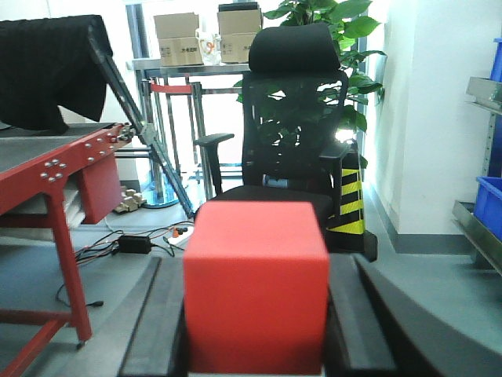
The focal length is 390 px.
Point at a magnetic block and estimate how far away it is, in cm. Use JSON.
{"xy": [255, 286], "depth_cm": 7.9}
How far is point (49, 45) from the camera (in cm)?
140.8
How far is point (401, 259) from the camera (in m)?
1.905
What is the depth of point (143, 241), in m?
2.099
